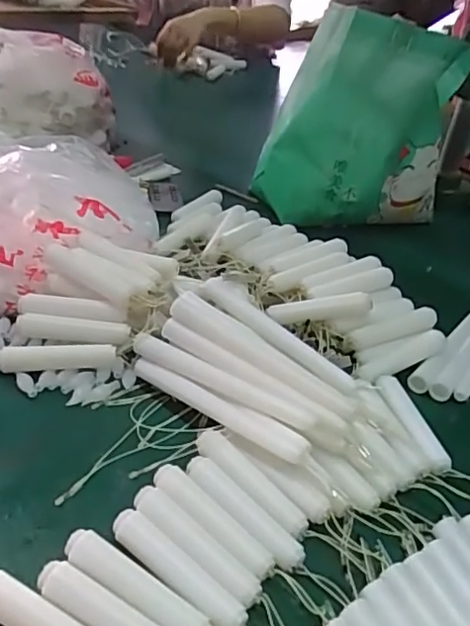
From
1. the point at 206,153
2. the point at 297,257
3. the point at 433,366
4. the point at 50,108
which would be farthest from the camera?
the point at 206,153

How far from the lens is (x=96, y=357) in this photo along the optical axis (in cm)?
46.9

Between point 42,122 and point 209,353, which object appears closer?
point 209,353

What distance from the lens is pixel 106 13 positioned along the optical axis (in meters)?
1.04

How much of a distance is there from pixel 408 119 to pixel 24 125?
47.0cm

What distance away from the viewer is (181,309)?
1.514ft

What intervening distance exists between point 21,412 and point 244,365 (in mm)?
170

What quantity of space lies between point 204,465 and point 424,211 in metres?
0.49

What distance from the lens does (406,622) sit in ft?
1.06

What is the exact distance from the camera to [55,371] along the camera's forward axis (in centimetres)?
46.3

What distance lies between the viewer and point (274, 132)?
0.74 meters

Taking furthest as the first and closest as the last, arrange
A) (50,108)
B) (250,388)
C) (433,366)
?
1. (50,108)
2. (433,366)
3. (250,388)

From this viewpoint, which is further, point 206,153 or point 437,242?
point 206,153

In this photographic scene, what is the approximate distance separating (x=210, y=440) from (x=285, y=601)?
0.365ft

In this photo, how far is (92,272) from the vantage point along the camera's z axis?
513 millimetres

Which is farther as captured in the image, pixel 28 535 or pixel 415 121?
pixel 415 121

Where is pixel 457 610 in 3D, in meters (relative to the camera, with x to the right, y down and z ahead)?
(0.122, 0.163, 0.332)

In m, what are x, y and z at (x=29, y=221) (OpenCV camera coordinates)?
(-0.177, -0.079, 0.507)

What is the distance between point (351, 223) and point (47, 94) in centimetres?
41.8

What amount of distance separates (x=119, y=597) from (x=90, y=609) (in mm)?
15

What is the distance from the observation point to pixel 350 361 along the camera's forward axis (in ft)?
1.62

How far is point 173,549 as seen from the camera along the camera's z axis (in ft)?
1.12

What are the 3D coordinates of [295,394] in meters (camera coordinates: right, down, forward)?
(0.042, 0.056, 0.413)
